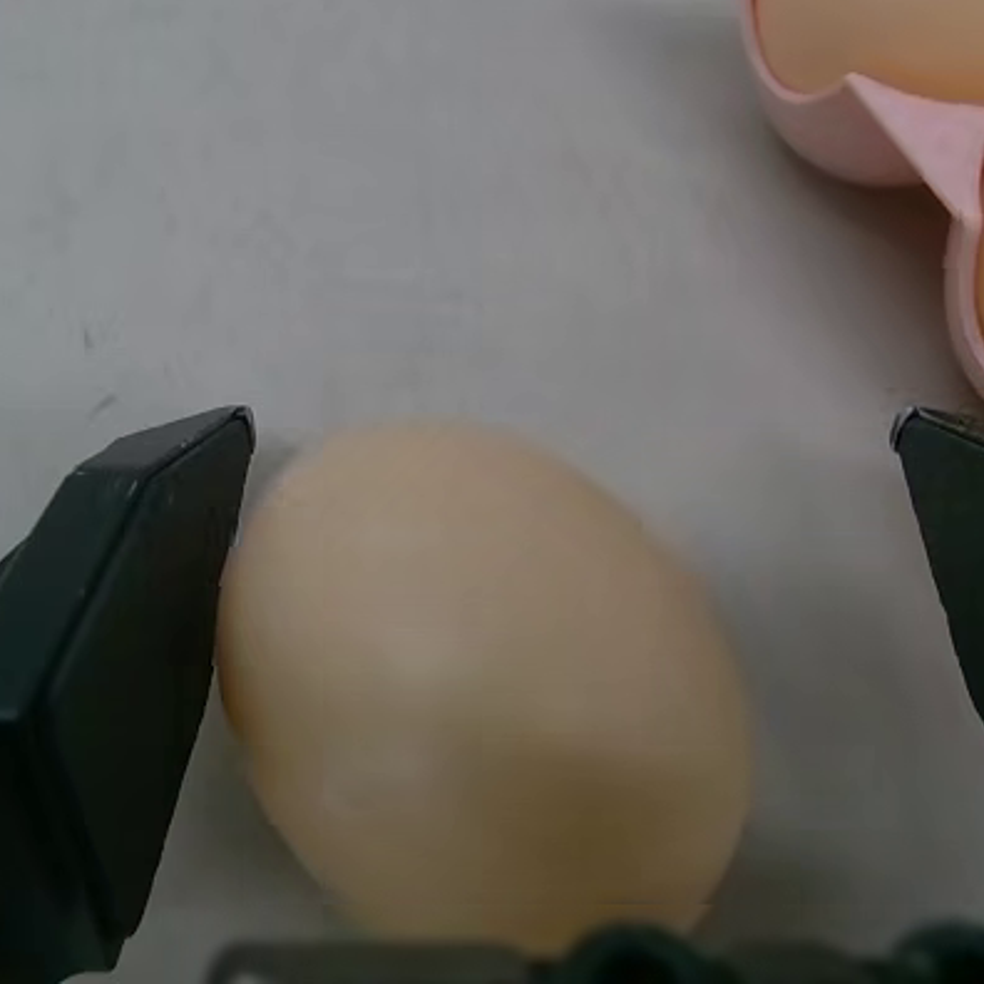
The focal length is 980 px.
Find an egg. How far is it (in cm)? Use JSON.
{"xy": [485, 704], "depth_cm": 7.2}
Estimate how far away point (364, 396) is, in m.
0.117
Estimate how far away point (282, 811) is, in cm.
7.7
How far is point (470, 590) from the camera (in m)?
0.076
